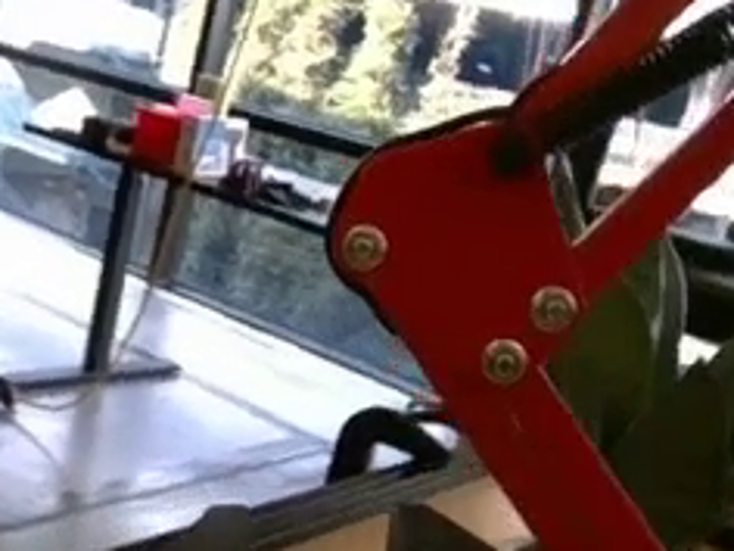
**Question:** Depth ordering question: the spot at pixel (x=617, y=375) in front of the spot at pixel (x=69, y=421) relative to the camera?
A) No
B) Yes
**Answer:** B

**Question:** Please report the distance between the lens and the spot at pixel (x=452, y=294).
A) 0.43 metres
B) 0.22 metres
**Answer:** B

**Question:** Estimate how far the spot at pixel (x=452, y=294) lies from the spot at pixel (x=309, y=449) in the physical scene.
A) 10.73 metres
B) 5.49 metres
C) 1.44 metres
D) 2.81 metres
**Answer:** D

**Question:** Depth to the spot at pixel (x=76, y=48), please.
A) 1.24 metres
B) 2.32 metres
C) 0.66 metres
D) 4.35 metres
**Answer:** D

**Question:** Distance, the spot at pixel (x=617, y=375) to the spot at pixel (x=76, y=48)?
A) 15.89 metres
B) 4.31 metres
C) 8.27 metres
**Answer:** B

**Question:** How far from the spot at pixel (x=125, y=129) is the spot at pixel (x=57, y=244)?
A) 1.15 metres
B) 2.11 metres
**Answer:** B

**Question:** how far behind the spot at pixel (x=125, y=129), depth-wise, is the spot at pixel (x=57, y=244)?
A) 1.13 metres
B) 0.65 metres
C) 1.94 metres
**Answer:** C

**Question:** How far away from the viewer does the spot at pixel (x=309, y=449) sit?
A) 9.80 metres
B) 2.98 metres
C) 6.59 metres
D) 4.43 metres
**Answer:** B

